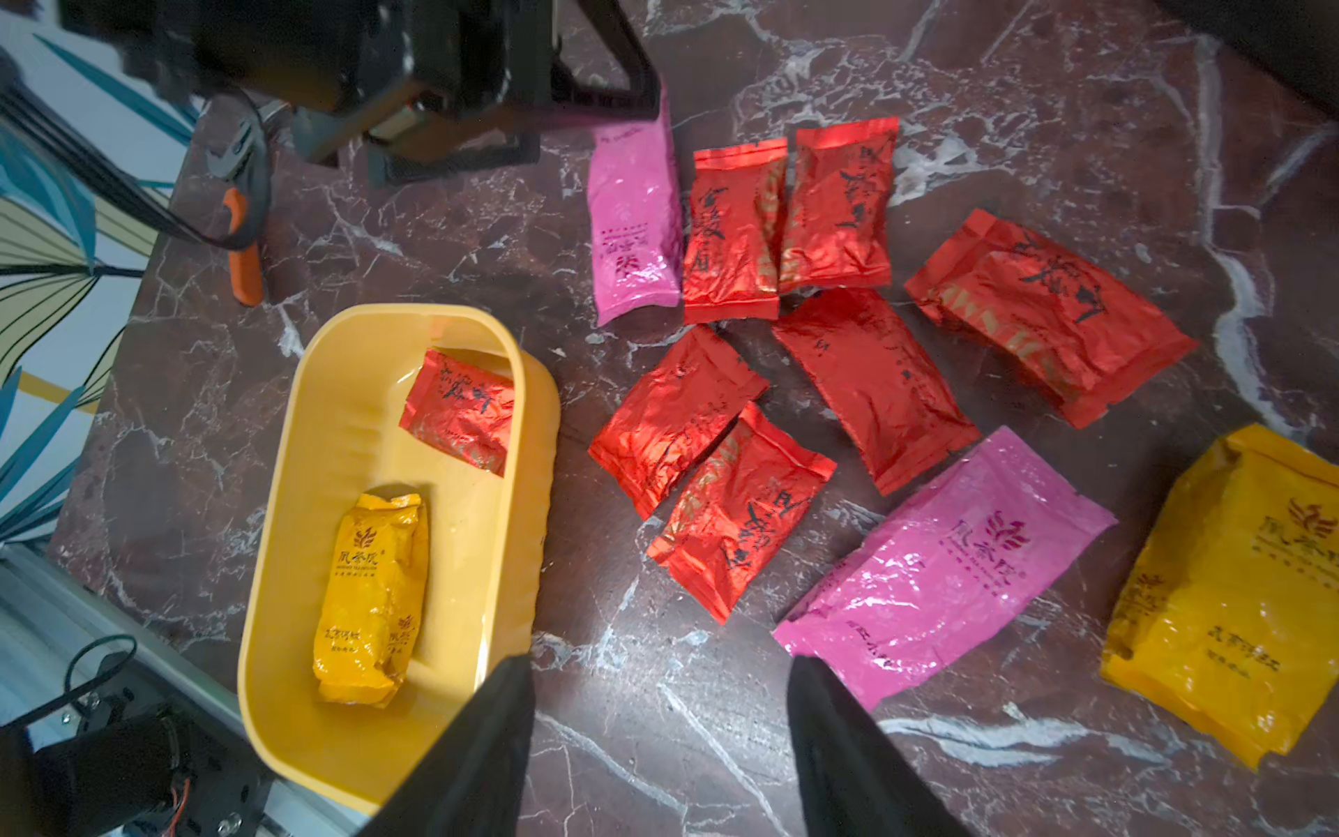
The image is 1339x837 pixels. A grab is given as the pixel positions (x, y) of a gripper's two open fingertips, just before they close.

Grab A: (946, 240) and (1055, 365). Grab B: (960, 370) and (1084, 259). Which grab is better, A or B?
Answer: B

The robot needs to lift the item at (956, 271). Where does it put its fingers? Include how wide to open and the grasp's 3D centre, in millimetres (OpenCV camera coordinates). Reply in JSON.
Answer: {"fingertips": [[951, 384], [1107, 256]], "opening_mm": 89, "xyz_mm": [182, -41, 231]}

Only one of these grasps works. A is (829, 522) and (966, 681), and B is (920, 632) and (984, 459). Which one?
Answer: A

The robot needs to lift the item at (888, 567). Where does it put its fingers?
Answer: [[886, 474], [1025, 625]]

